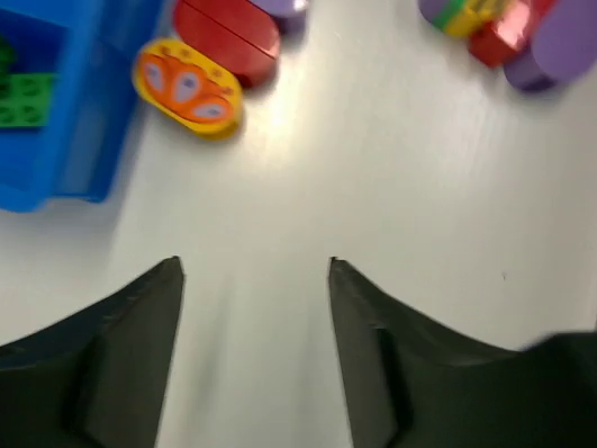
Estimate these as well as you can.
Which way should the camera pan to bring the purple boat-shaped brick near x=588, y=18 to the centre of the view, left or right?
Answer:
Right.
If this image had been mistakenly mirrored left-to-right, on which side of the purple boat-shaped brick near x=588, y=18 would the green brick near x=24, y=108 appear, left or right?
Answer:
Right.
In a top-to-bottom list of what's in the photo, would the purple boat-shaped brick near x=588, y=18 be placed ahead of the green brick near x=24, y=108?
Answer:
Yes.
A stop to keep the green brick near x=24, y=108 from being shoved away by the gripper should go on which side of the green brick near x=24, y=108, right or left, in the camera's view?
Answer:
Left.
